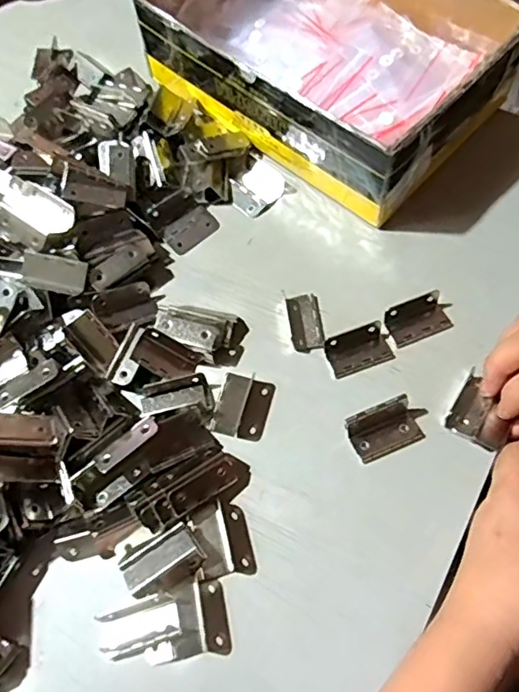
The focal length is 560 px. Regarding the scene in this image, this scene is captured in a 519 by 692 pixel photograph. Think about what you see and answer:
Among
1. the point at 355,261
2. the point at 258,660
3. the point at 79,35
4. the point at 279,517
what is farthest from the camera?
the point at 79,35

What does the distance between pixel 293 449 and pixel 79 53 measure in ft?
1.339

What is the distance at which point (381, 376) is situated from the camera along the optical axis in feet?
1.179

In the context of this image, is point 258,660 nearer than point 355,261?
Yes

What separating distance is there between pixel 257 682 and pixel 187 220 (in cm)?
30.8

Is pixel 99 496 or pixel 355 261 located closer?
pixel 99 496

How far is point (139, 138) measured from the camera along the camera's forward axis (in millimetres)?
433

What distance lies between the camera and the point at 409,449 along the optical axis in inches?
13.18

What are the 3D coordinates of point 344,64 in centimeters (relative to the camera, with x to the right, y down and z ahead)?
(6.5, -21.4, 42.8)

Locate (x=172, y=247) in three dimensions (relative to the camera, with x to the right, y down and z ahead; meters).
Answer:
(-0.063, -0.072, 0.418)

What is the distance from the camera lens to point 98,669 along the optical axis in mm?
296

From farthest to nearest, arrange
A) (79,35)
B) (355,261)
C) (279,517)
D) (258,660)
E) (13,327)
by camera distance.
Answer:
(79,35) → (355,261) → (13,327) → (279,517) → (258,660)

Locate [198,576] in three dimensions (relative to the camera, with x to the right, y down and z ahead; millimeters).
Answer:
(-34, 130, 313)

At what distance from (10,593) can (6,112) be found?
1.279ft

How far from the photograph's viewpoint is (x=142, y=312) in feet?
1.285

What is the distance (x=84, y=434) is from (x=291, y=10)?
0.386 m

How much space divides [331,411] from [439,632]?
140 mm

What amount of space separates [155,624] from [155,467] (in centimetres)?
8.5

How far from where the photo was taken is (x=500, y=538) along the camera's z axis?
27.1cm

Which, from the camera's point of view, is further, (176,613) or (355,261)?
(355,261)

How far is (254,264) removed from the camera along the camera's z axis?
0.409 m

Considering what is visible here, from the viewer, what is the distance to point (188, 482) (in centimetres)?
31.8

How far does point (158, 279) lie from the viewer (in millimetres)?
409
